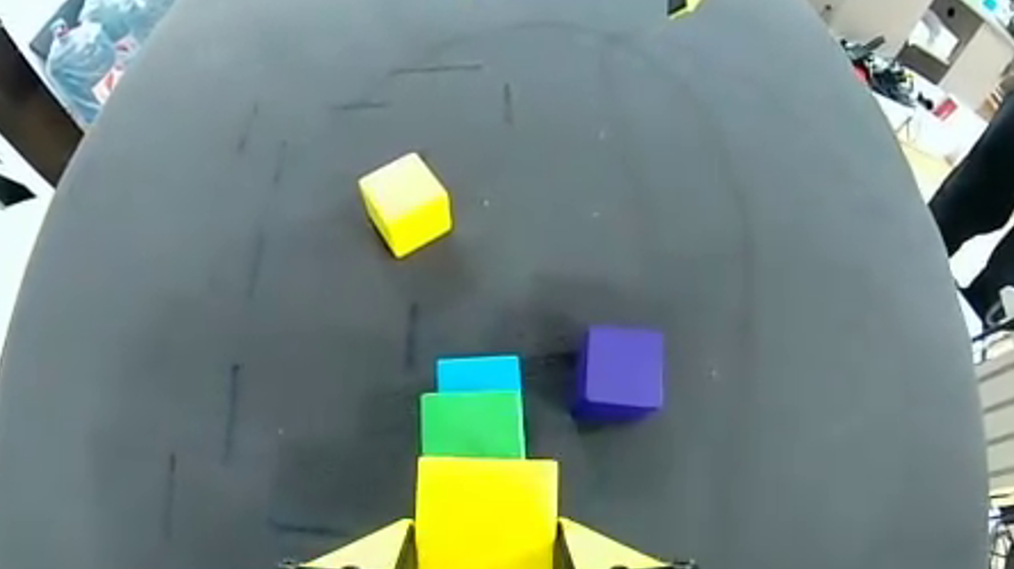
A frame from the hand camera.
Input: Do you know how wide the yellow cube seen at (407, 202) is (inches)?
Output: 1.3 in
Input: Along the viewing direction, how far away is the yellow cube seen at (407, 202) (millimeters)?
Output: 199 mm
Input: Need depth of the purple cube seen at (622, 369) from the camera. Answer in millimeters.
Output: 176 mm
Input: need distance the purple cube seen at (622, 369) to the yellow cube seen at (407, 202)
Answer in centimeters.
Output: 11.3 cm
